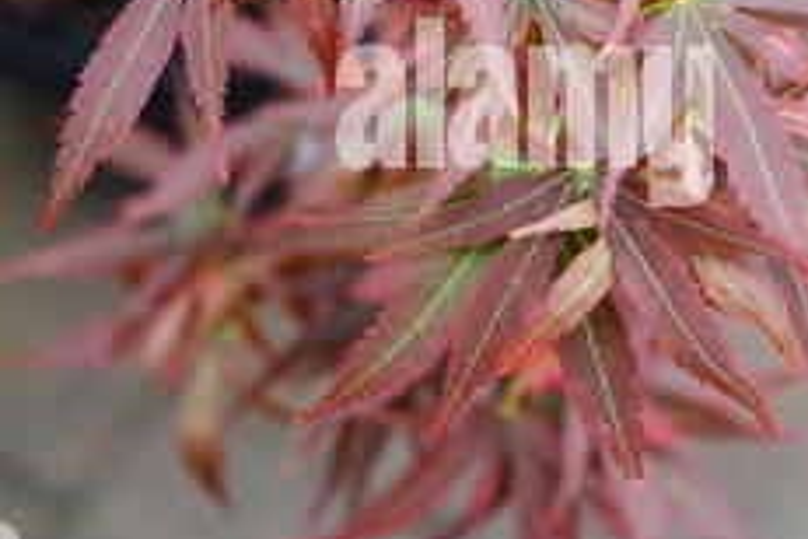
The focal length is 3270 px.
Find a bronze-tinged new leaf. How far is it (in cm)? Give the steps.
Pixel: (404, 337)
Endpoints: (313, 421), (484, 253)
Span in pixels = √((484 - 313)² + (421 - 253)²) = 240 px
True span ≈ 4.2 cm
Distance from the camera = focal length · true span / span in pixels = 3270 · 4.2 / 240 = 57.2 cm
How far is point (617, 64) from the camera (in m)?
0.549
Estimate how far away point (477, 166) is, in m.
0.552
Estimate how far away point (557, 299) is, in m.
0.557
